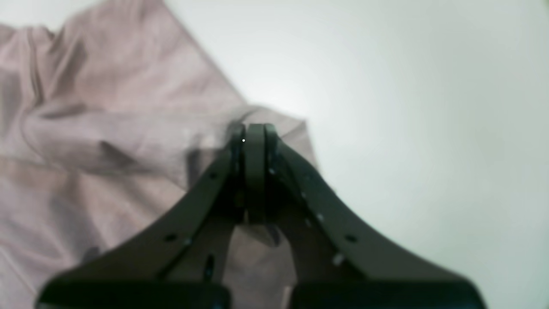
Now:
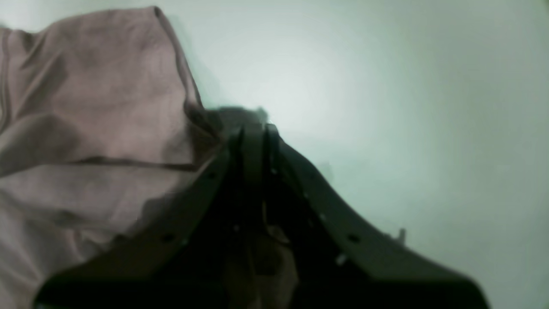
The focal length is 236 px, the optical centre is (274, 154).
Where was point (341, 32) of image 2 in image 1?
[298, 28]
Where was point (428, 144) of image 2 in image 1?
[381, 104]
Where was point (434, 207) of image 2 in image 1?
[398, 156]
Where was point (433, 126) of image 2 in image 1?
[381, 89]
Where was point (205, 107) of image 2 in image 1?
moved
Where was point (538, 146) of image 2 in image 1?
[469, 97]
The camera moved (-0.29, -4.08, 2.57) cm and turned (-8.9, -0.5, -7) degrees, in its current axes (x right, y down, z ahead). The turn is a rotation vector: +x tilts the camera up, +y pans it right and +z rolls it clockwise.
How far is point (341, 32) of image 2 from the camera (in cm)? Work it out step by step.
Match in image 1: (298, 28)
Lens distortion: small
Corrected for the turn = (298, 28) rotated by (8.9, 0.5, 7) degrees = (322, -19)
Shift in y = -19 - 32 = -51 px
Pixels from centre = -19 - 154 = -173 px
Depth = (focal length × move down - pixels from centre × move ahead) / shift = (236 × (-4.08) - (-173) × 2.57) / (-51) = (-962.88 - (-444.61)) / (-51) = -518.27 / (-51) = 10.2 cm
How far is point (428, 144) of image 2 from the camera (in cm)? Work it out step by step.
Match in image 1: (381, 104)
Lens distortion: small
Corrected for the turn = (381, 104) rotated by (8.9, 0.5, 7) degrees = (396, 78)
Shift in y = 78 - 144 = -66 px
Pixels from centre = 78 - 154 = -76 px
Depth = (focal length × move down - pixels from centre × move ahead) / shift = (236 × (-4.08) - (-76) × 2.57) / (-66) = (-962.88 - (-195.32)) / (-66) = -767.56 / (-66) = 11.6 cm
